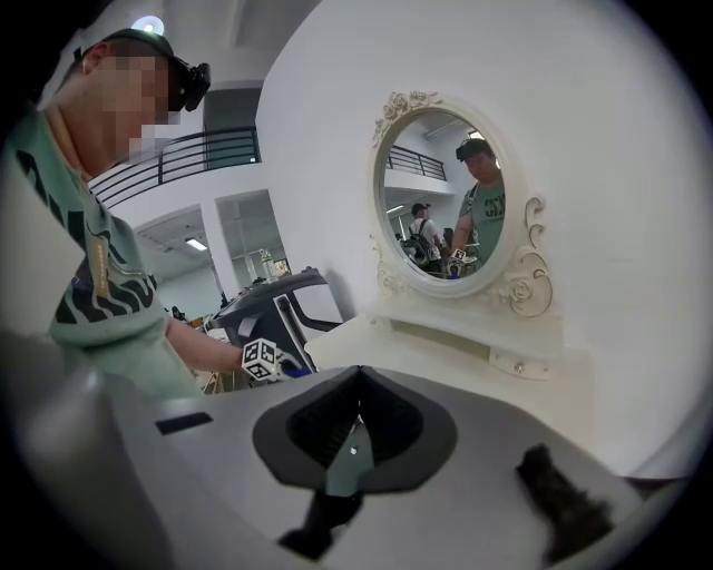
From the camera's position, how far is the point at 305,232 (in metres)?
1.429

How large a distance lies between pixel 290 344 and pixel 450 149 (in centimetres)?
107.8

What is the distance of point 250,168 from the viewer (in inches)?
76.78

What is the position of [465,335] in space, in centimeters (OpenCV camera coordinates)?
(29.0, 14.0, 40.5)

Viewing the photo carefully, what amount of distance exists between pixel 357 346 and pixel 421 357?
0.263 meters

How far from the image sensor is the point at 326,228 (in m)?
1.111

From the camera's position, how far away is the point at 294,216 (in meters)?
1.536

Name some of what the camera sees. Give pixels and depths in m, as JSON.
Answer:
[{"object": "tabletop", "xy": [446, 362], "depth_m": 0.443}]

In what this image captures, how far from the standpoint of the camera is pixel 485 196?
1.205 feet

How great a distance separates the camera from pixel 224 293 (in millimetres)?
1832

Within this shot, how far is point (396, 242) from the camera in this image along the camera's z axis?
699 millimetres

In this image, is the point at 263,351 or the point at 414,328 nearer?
the point at 263,351

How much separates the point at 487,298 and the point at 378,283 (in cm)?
47.9

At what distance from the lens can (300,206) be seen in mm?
1355

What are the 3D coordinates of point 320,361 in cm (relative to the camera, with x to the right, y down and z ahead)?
(-15.3, 30.3, 62.1)

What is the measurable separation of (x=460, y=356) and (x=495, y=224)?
1.299ft

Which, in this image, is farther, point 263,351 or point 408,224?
point 408,224

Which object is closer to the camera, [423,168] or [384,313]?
[423,168]
